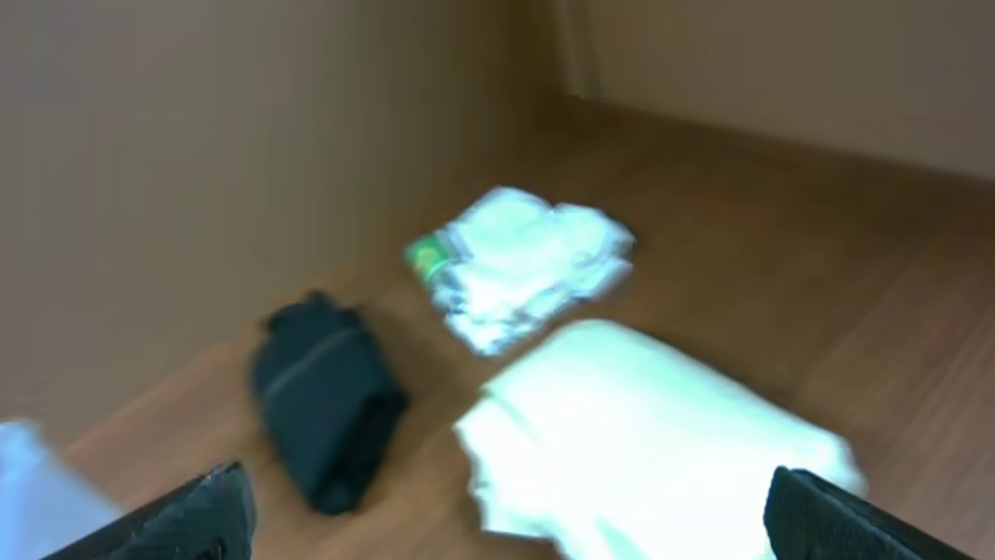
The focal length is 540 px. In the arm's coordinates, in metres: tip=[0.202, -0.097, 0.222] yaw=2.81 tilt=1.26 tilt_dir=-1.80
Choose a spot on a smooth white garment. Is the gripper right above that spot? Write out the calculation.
Smooth white garment: at (628, 450)
Where the gripper would land: below the picture
Error right in the picture: about 0.003 m
Error up in the picture: about 0.105 m
Picture right, in the arm's axes = (cos(yaw), sin(yaw)) = (cos(2.81), sin(2.81)) = (-0.946, 0.326)
Picture up, in the arm's axes = (-sin(yaw), cos(yaw)) = (-0.326, -0.946)
Move = error right * picture right + error up * picture up = 0.003 * (-0.946, 0.326) + 0.105 * (-0.326, -0.946) = (-0.037, -0.098) m
Goal = tip + move = (0.202, -0.097) + (-0.037, -0.098) = (0.165, -0.195) m
Distance to move = sqrt((-0.037)^2 + (-0.098)^2) = 0.105 m
Lined up (within 0.02 m)? 0.105 >= 0.02, so no
